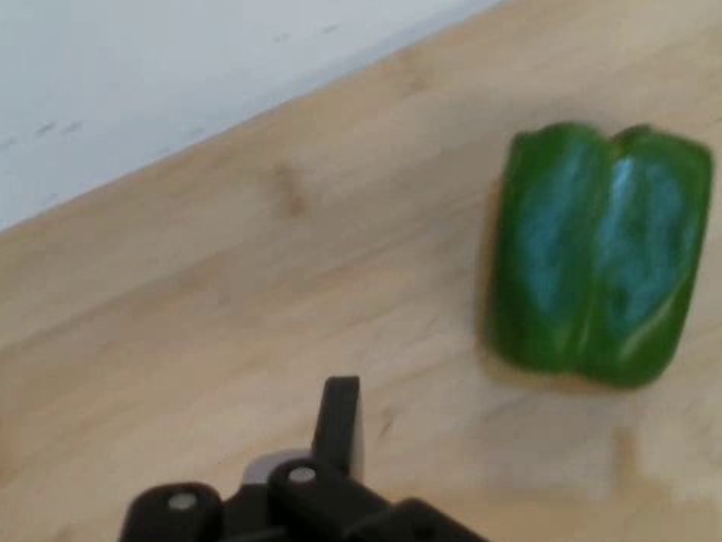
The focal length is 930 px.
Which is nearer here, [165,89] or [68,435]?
[68,435]

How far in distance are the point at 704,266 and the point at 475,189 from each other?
8.5 cm

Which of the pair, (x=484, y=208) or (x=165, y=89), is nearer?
(x=484, y=208)

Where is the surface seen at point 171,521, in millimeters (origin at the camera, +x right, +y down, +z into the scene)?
(-23, 31, 118)

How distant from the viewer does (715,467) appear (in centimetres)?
31.2

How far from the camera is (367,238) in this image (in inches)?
13.56

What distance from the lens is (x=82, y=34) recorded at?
0.389 m

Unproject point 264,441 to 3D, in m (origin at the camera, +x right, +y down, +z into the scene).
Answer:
(-0.034, 0.061, 0.337)

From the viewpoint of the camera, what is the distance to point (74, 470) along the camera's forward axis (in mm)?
346

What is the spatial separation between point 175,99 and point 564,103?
155 millimetres

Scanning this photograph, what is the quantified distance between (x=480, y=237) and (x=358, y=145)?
0.059 metres

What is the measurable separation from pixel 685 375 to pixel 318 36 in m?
0.192

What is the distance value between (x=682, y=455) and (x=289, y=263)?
15.3cm

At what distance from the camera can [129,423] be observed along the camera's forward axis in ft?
1.133

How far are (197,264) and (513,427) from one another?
0.430 ft

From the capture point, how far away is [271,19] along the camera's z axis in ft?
1.243

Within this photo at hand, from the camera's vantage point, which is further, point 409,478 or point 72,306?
point 72,306

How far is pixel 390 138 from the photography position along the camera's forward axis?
0.351m

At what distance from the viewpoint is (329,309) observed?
0.342 meters

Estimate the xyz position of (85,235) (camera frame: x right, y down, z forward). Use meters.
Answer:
(-0.105, -0.014, 0.361)

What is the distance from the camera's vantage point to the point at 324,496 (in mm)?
125
